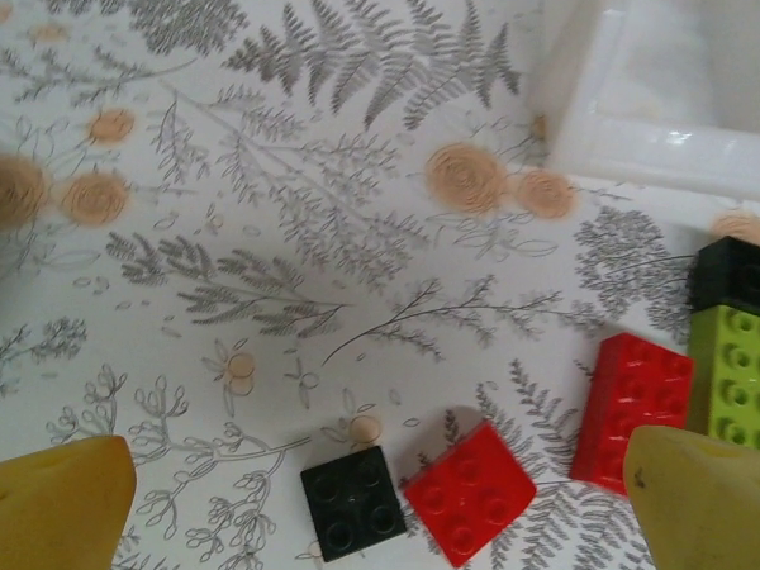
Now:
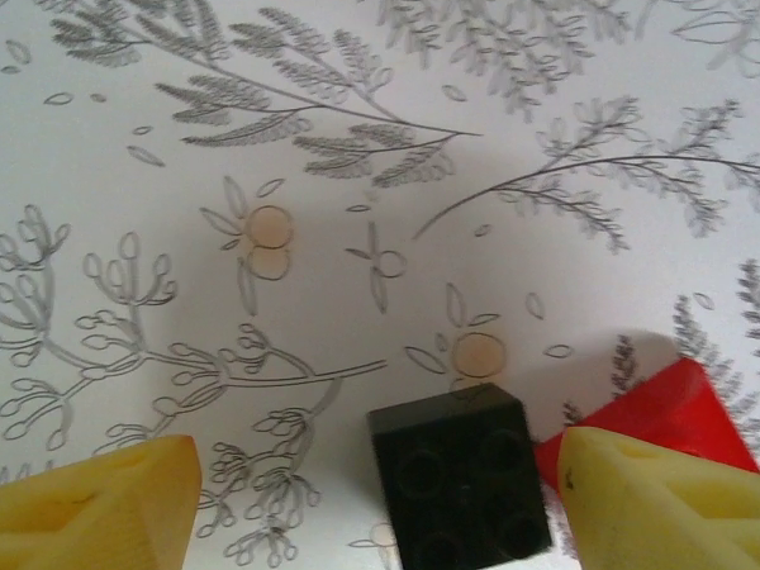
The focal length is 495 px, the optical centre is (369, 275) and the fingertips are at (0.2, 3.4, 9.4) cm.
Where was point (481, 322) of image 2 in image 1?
[365, 409]
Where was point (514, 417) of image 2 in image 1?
[376, 454]
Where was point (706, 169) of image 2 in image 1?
[482, 311]
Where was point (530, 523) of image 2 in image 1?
[387, 511]
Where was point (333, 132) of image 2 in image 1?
[274, 311]
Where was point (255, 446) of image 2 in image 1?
[235, 497]
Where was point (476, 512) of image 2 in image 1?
[358, 508]
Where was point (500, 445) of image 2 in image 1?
[369, 468]
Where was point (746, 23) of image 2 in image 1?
[492, 235]
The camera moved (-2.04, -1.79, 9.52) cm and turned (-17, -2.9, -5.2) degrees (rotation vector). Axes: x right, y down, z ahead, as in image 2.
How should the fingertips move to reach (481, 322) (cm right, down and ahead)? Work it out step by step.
In image 1: (365, 409)
Lens distortion: small
With the camera's turn undone = (365, 409) rotated by (17, 2.9, 5.2) degrees = (385, 259)
Disparity in x = 385 − 481 = -96 px
Pixels from centre = 385 − 369 = 16 px
Depth = (focal length × move right − pixels from centre × move ahead) ÷ disparity = (495 × (-2.04) − 16 × 9.52) ÷ (-96) = (-1009.8 − 152.32) ÷ (-96) = -1162.12 ÷ (-96) = 12.1 cm
Right of the camera = (x − centre x) × depth ÷ focal length = (481 − 369) × 12.1 ÷ 495 = 2.7 cm
Down from the camera = (y − centre y) × depth ÷ focal length = (322 − 275) × 12.1 ÷ 495 = 1.1 cm
From the fingertips = (right, down, depth) − fingertips = (2.7, 1.1, 12.1) − (0.2, 3.4, 9.4) = (2.5, -2.3, 2.7) cm
Would closing now pinch that exact spot? no
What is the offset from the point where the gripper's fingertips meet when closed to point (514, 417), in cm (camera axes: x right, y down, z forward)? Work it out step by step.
In image 1: (376, 454)
Lens distortion: small
With the camera's turn undone = (376, 454) rotated by (17, 2.9, 5.2) degrees = (391, 301)
Disparity in x = 391 − 514 = -123 px
Pixels from centre = 391 − 369 = 22 px
Depth = (focal length × move right − pixels from centre × move ahead) ÷ disparity = (495 × (-2.04) − 22 × 9.52) ÷ (-123) = (-1009.8 − 209.44) ÷ (-123) = -1219.24 ÷ (-123) = 9.9 cm
Right of the camera = (x − centre x) × depth ÷ focal length = (514 − 369) × 9.9 ÷ 495 = 2.9 cm
Down from the camera = (y − centre y) × depth ÷ focal length = (417 − 275) × 9.9 ÷ 495 = 2.8 cm
From the fingertips = (right, down, depth) − fingertips = (2.9, 2.8, 9.9) − (0.2, 3.4, 9.4) = (2.7, -0.6, 0.5) cm
Would closing now pinch that exact spot? maybe
